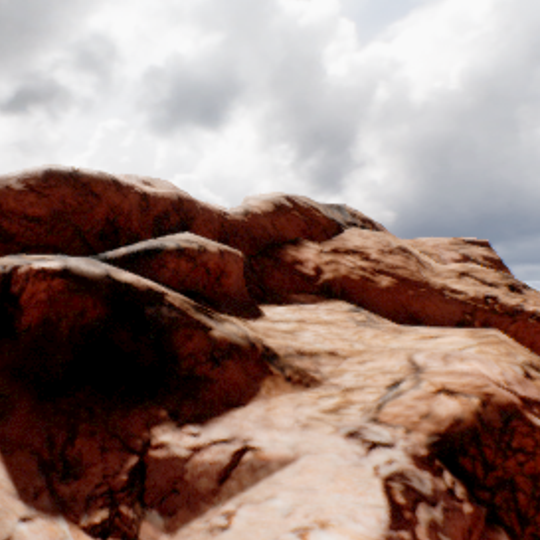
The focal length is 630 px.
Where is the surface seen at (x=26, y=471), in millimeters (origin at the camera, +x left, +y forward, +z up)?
(5743, 14509, -4735)

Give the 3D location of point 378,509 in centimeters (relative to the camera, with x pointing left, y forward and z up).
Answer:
(-220, 1420, -503)

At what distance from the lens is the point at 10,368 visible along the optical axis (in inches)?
701

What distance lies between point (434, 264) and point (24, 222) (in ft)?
75.6

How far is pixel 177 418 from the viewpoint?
17619 millimetres

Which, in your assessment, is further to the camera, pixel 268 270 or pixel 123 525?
pixel 268 270

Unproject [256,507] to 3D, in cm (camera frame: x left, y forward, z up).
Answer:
(41, 1501, -543)

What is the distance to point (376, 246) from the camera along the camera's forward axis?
1350 inches

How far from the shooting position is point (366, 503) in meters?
14.4

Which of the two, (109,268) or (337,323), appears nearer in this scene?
(109,268)

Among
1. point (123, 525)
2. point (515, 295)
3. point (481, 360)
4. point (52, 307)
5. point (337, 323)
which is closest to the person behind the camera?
point (123, 525)

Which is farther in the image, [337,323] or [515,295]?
[515,295]

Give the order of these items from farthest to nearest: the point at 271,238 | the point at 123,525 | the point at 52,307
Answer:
1. the point at 271,238
2. the point at 52,307
3. the point at 123,525

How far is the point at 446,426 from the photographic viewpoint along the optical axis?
680 inches

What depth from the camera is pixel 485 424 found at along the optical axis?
1748 cm

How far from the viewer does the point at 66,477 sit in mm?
14919

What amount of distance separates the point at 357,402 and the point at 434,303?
1414 cm

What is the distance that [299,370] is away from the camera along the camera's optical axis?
2037cm

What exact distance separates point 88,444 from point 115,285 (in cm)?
564

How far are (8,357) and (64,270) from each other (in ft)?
10.1

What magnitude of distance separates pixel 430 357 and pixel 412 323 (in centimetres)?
1021

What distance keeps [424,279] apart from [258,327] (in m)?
13.4

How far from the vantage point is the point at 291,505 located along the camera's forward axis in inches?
578
